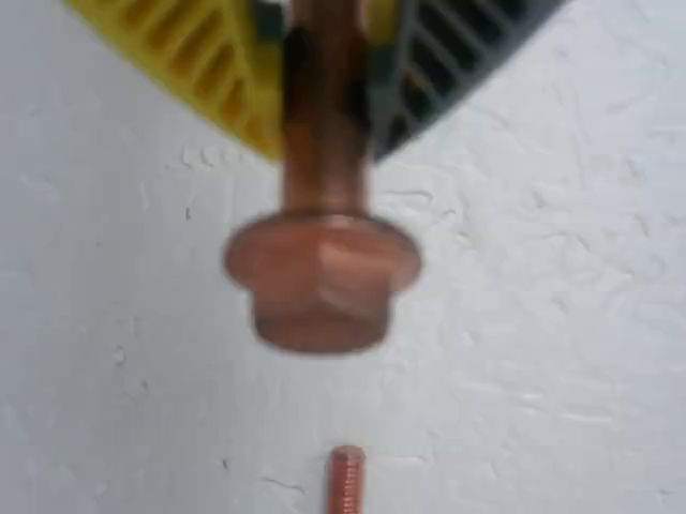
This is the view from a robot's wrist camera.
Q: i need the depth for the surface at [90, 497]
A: I'd estimate 0.242 meters.
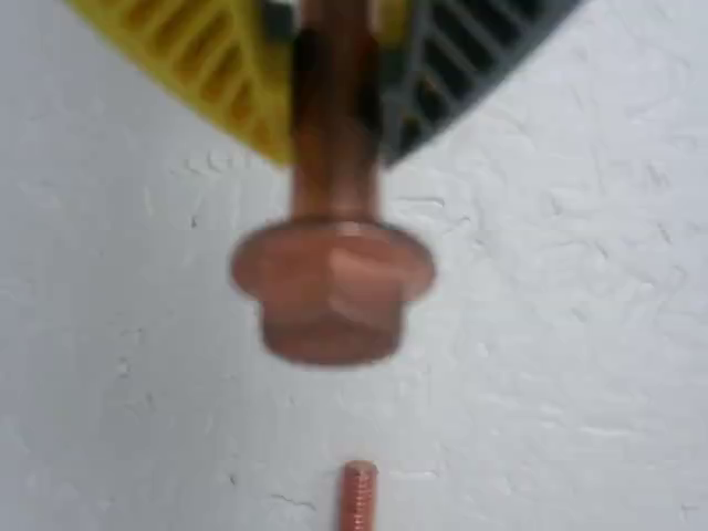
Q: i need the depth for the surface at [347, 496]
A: I'd estimate 0.237 meters.
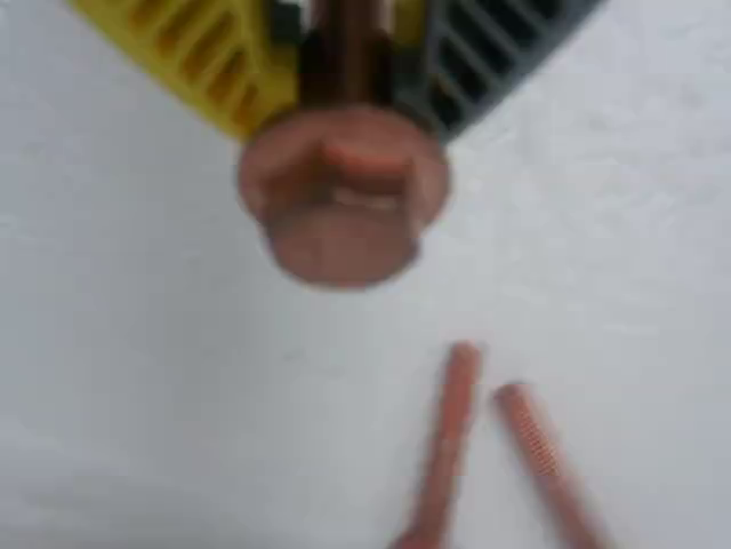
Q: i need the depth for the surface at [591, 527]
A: I'd estimate 0.250 meters.
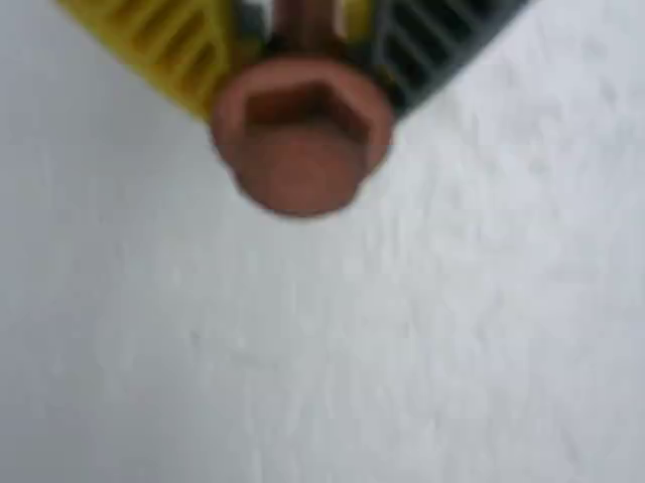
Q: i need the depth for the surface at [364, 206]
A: I'd estimate 0.240 meters.
